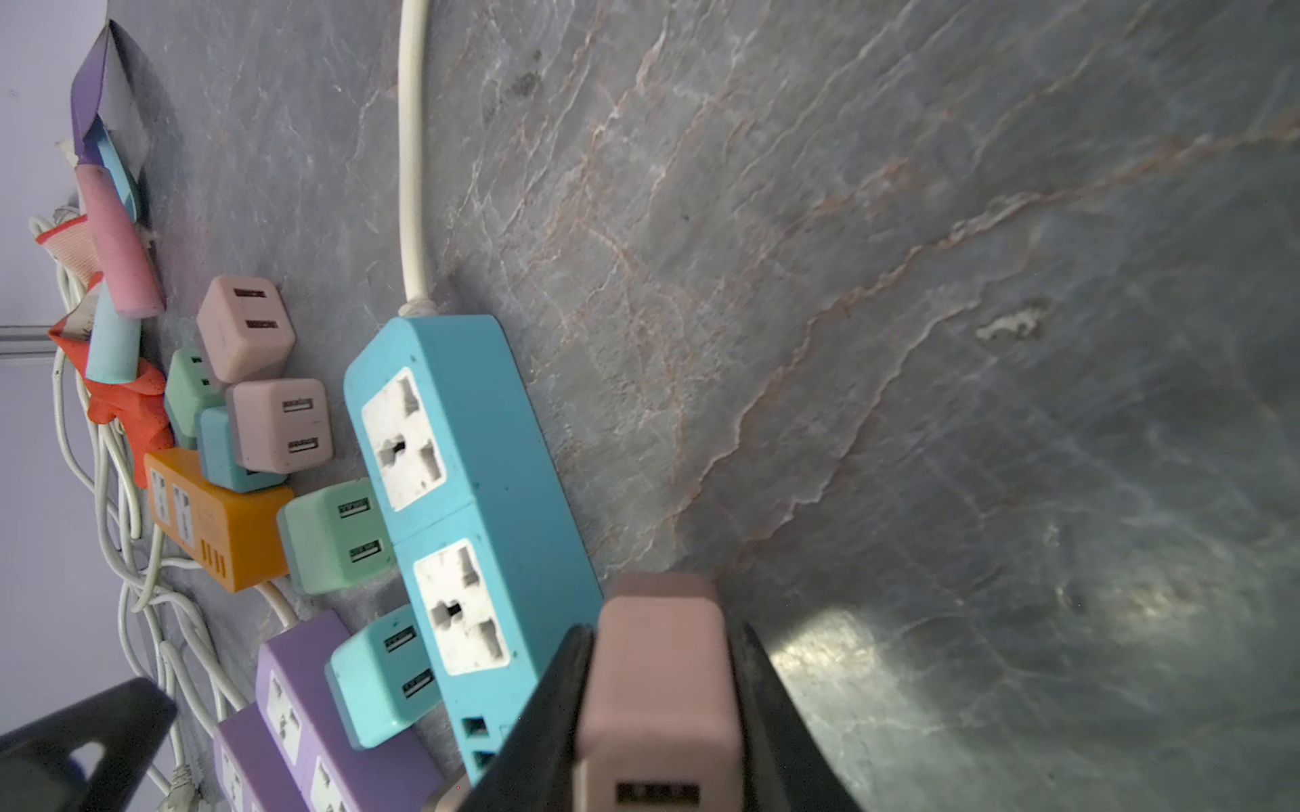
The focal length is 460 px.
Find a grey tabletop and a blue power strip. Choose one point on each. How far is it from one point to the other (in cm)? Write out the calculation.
Grey tabletop: pixel (950, 281), depth ≈ 8.7 cm
Blue power strip: pixel (451, 464), depth ≈ 12.7 cm
Gap across the image ≈ 12.0 cm
Depth gap = 12.7 − 8.7 = 4.0 cm
Distance = √(gap across the image² + depth gap²) = √(12.0² + 4.0²) = 12.6 cm
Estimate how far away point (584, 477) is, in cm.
14.3
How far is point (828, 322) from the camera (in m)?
0.10
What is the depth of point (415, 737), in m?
0.21
